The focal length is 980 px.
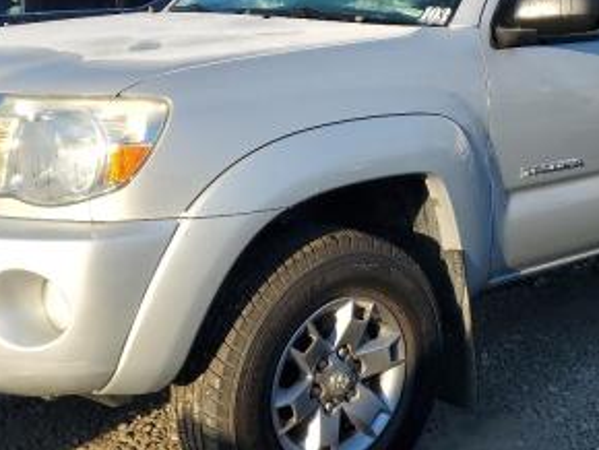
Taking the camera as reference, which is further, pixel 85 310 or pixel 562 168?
pixel 562 168

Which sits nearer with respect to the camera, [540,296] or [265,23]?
[265,23]

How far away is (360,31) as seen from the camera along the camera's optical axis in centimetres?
308

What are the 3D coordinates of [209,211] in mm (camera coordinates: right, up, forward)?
(-225, 35, 2531)

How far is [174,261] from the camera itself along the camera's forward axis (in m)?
2.51

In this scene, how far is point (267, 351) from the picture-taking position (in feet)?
8.92

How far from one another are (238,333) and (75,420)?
1.26 m

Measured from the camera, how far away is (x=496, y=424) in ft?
11.7

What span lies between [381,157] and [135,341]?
845 millimetres

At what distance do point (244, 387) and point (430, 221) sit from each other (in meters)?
0.82

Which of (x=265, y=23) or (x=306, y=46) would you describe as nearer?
(x=306, y=46)

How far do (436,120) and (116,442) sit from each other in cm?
160

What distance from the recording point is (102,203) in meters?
2.48

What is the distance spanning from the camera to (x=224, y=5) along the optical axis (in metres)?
3.87

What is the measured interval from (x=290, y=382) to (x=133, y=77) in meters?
0.99

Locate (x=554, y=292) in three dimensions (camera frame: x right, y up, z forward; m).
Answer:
(1.33, -0.35, 5.01)

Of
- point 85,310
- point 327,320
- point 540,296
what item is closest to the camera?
point 85,310

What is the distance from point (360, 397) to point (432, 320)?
33 centimetres

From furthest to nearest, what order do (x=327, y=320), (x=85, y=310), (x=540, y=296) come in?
(x=540, y=296) → (x=327, y=320) → (x=85, y=310)

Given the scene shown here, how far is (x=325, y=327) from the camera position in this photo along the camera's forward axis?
9.56ft

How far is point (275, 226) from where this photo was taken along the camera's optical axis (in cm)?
281

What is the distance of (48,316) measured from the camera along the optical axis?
8.33 feet

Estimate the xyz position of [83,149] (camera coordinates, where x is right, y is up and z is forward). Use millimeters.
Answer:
(-532, 190, 2516)
